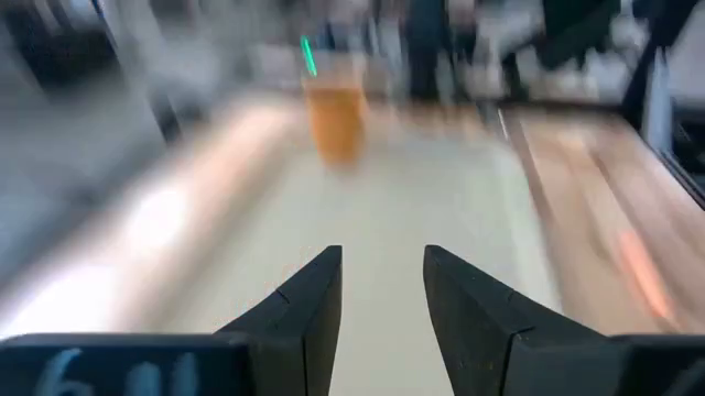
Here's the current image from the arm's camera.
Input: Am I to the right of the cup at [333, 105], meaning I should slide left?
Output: Yes.
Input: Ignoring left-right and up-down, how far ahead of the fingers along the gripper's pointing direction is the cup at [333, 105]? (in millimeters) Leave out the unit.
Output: 390
